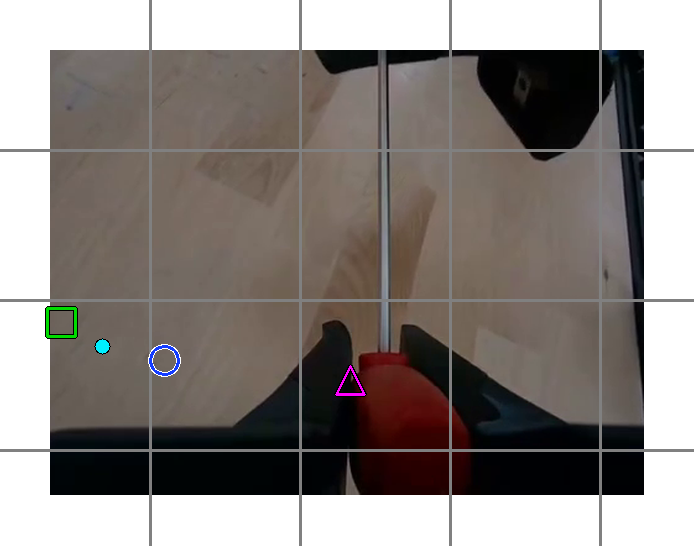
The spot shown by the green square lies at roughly 15.0 centimetres from the camera.
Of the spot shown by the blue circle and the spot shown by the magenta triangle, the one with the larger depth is the spot shown by the blue circle.
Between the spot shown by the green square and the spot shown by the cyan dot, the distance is 1.8 centimetres.
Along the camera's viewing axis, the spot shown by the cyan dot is 15.1 centimetres out.
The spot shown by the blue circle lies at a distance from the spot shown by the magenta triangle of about 11.1 centimetres.
